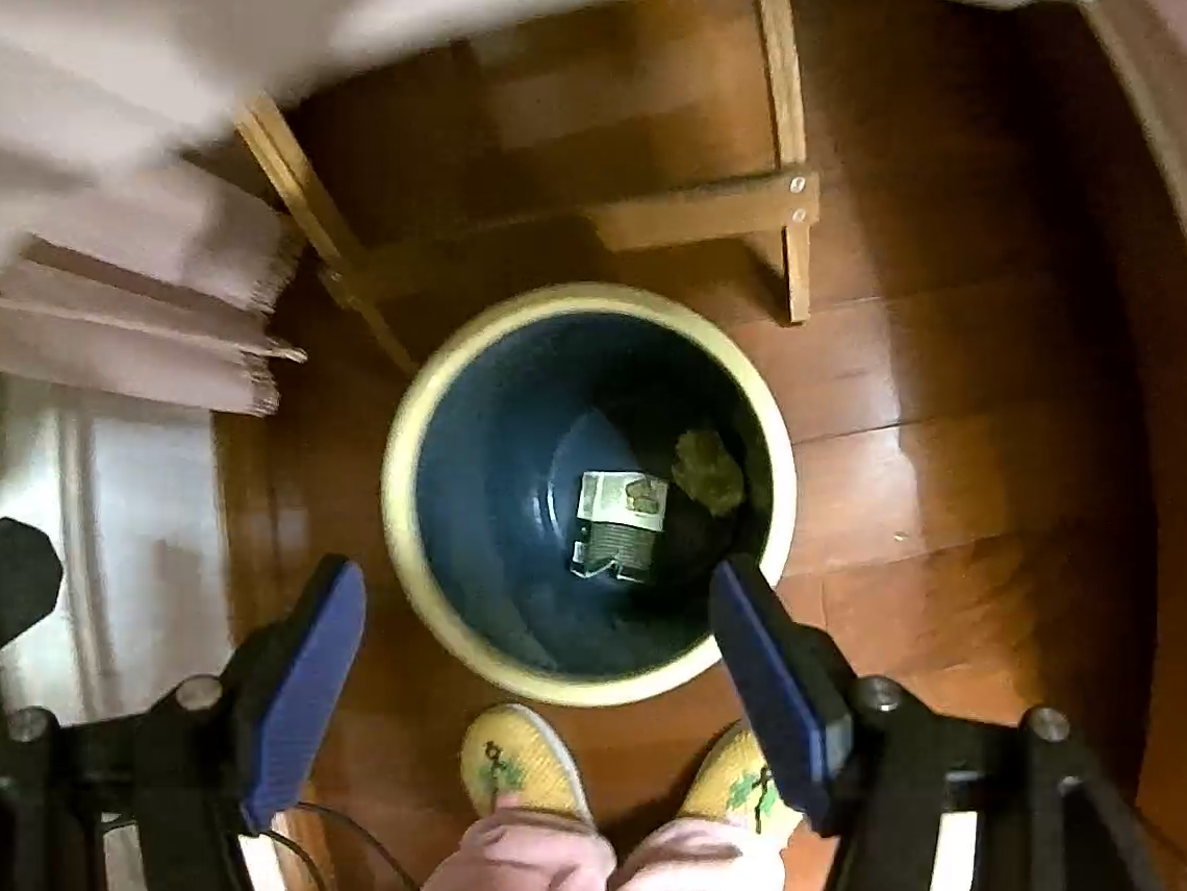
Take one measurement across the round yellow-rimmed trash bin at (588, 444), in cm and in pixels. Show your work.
True span ≈ 24.5 cm
Edge pixels: (457, 657), (716, 325)
Span in the image = √((716 − 457)² + (657 − 325)²) = 421 px
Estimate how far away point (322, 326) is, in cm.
69.7
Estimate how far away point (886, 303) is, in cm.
52.7
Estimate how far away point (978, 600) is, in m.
0.471
